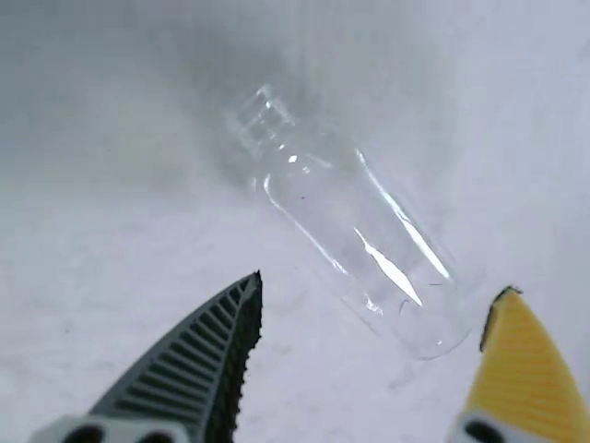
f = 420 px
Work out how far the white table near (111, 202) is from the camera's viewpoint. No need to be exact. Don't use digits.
Thirteen centimetres.
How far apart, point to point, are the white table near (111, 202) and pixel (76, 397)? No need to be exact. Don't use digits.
Seven centimetres.
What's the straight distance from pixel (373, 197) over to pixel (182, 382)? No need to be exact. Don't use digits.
Twelve centimetres.
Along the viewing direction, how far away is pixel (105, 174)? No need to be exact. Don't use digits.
Thirteen centimetres.
